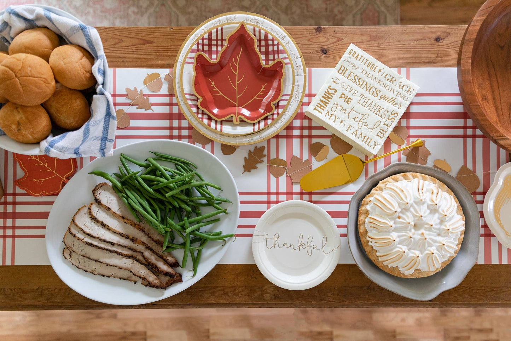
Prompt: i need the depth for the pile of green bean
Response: The distance between the lens and the pile of green bean is 33.1 in.

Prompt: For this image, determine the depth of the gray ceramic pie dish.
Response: The gray ceramic pie dish lies at roughly 32.1 in from the camera.

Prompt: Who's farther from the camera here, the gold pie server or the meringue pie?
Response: Seen from the camera, of the gold pie server and the meringue pie the further one is the gold pie server.

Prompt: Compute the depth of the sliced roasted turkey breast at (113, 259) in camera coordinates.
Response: The sliced roasted turkey breast at (113, 259) lies at roughly 33.0 in from the camera.

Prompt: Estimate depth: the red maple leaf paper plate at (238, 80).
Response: Along the camera's viewing axis, the red maple leaf paper plate at (238, 80) is 34.1 in out.

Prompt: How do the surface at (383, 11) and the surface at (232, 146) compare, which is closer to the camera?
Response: Comparing the surface at (383, 11) and the surface at (232, 146), the smaller distance from the camera belongs to the surface at (232, 146).

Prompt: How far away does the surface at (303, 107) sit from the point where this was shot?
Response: Seen from the camera, the surface at (303, 107) lies at a depth of 34.8 in.

